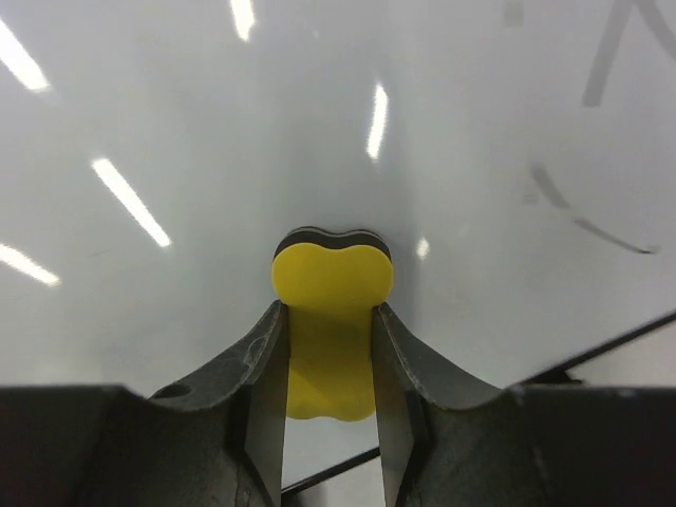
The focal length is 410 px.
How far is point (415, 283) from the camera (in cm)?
15.4
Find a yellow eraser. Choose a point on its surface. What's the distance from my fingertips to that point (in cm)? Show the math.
Where the fingertips would meet: at (330, 312), depth: about 14.9 cm
Yellow eraser: at (332, 290), depth: about 13.5 cm
Forward = object depth - fingertip depth = 13.5 - 14.9 = -1.4 cm
Right of the fingertips: about 0.1 cm
Down from the fingertips: about -0.9 cm
Distance = sqrt(forward^2 + right^2 + down^2) = sqrt((-1.4)^2 + 0.1^2 + (-0.9)^2) = 1.7 cm
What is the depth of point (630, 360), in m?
0.185
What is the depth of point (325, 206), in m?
0.144
